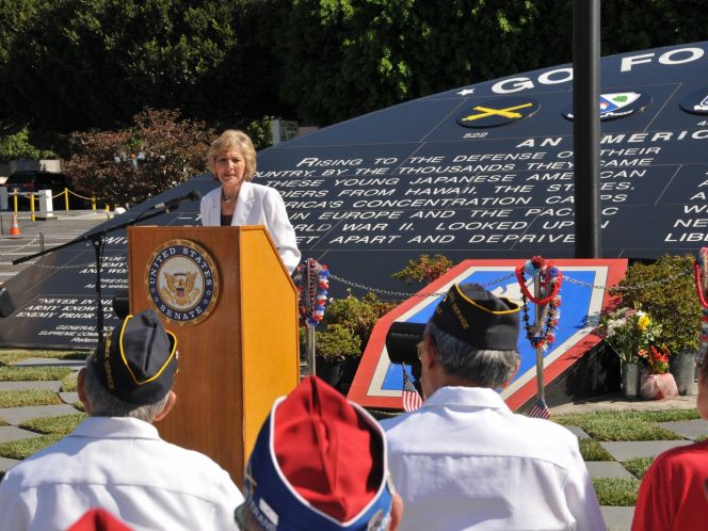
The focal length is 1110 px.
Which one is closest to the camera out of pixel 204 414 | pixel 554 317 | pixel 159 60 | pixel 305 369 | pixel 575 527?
pixel 575 527

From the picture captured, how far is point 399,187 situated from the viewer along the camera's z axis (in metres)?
12.1

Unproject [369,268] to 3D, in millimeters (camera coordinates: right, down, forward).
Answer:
(149, 26, 10687)

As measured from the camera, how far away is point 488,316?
2.67 meters

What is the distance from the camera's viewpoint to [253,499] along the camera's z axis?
5.30ft

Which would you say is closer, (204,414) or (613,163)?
(204,414)

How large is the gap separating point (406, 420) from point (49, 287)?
10.2m

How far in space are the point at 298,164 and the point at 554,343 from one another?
19.5ft

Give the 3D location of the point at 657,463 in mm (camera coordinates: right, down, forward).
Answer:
(683, 445, 2505)

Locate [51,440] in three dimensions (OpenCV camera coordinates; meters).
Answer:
(-1.90, 1.10, 7.01)

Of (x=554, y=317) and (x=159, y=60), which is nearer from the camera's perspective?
(x=554, y=317)

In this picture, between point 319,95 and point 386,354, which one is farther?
point 319,95

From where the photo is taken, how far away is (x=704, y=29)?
1003 inches

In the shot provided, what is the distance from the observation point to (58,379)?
9.38 meters

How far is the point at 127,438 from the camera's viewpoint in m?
2.66

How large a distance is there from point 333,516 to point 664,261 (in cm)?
742

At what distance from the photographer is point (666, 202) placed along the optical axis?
10.5 meters

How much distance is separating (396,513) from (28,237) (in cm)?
2630

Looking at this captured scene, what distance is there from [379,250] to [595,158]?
2962 mm

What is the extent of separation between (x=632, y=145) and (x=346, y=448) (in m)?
10.5

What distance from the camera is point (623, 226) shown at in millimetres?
10276

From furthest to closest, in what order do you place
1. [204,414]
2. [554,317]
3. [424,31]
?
[424,31] > [554,317] > [204,414]

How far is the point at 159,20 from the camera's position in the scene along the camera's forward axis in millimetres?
35168
